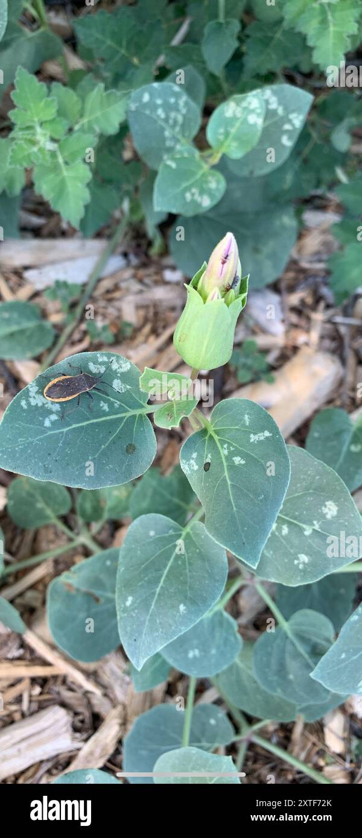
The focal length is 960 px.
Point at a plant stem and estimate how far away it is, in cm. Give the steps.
Pixel: (86, 292)
Edge pixels: (43, 369), (127, 215)
Size in pixels = sqrt((127 - 43)^2 + (369 - 215)^2) = 175 px
Physical size ≈ 7.8 cm
Distance = focal length * physical size / size in pixels = 960 * 7.8 / 175 = 42.8 cm
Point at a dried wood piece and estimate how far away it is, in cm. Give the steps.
Pixel: (297, 388)
Edge pixels: (265, 407), (339, 362)
Size in pixels = sqrt((339 - 265)^2 + (407 - 362)^2) = 87 px
Physical size ≈ 3.8 cm
Distance = focal length * physical size / size in pixels = 960 * 3.8 / 87 = 41.9 cm
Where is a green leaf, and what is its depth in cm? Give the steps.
Pixel: (239, 474)
Edge pixels: (232, 399), (247, 563)
Size in pixels = sqrt((247 - 232)^2 + (563 - 399)^2) = 165 px
Physical size ≈ 4.8 cm
Distance = focal length * physical size / size in pixels = 960 * 4.8 / 165 = 27.9 cm
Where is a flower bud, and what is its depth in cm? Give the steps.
Pixel: (220, 267)
Edge pixels: (205, 299), (234, 236)
Size in pixels = sqrt((234 - 205)^2 + (299 - 236)^2) = 69 px
Physical size ≈ 1.9 cm
Distance = focal length * physical size / size in pixels = 960 * 1.9 / 69 = 26.4 cm
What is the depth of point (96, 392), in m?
0.291
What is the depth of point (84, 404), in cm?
28.7
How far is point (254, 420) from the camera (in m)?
0.284
